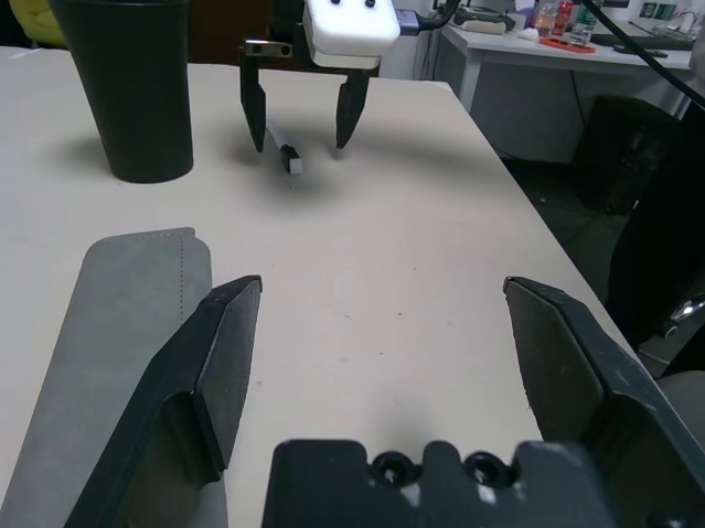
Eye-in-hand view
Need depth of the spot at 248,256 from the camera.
approximately 25.5 cm
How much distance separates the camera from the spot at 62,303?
approximately 20.9 cm
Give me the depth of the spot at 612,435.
approximately 7.6 cm
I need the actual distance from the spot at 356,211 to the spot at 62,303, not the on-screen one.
approximately 18.4 cm
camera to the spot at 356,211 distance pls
approximately 30.9 cm
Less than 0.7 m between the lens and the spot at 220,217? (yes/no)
yes
